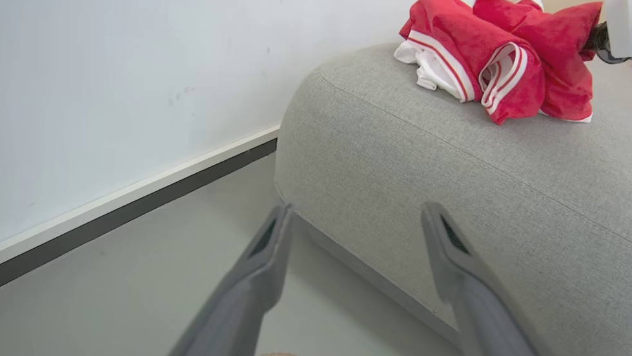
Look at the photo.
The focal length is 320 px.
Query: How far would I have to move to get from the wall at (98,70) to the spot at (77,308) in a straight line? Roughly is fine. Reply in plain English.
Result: It's about 33cm.
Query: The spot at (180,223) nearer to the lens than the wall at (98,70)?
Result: No
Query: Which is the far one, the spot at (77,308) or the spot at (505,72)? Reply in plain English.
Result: The farther one is the spot at (77,308).
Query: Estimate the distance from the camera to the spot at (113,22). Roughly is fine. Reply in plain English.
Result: The depth is 43cm.
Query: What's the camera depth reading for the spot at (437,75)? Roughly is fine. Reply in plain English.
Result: 38cm from the camera.
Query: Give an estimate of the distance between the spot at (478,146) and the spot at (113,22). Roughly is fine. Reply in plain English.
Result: Around 48cm, point to point.
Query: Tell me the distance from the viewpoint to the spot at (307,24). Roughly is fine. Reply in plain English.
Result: About 69cm from the camera.
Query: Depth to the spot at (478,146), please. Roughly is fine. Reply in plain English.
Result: Looks like 33cm.
